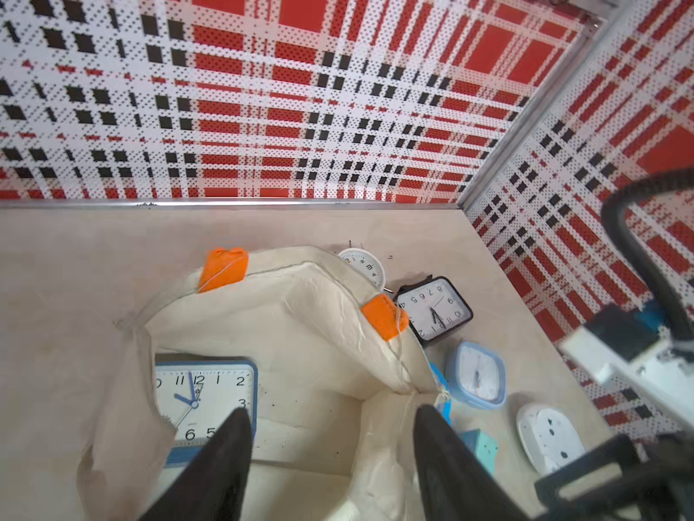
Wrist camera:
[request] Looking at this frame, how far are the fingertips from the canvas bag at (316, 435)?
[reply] Around 35.2 cm to the canvas bag.
